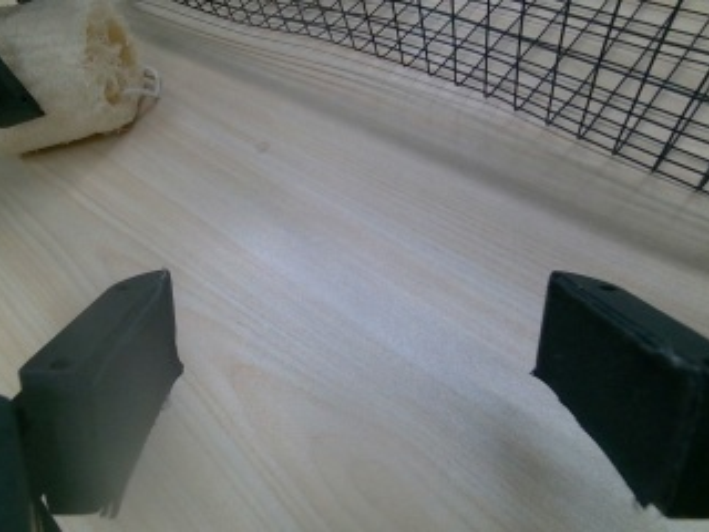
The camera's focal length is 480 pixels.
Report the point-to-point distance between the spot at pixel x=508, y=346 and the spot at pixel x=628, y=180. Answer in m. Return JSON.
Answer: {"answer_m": 0.072}
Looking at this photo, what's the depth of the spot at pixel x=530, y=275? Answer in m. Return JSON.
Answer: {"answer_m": 0.156}
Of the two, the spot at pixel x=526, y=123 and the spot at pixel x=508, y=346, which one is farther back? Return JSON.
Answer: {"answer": "spot at pixel x=526, y=123"}
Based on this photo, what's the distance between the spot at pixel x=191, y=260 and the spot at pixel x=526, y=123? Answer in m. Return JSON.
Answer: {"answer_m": 0.139}
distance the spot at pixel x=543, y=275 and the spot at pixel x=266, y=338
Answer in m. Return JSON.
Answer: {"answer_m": 0.092}
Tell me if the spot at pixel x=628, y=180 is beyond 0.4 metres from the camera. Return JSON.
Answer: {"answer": false}
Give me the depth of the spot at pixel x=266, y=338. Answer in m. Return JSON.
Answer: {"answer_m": 0.163}
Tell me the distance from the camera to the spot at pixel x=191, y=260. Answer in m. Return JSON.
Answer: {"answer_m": 0.186}
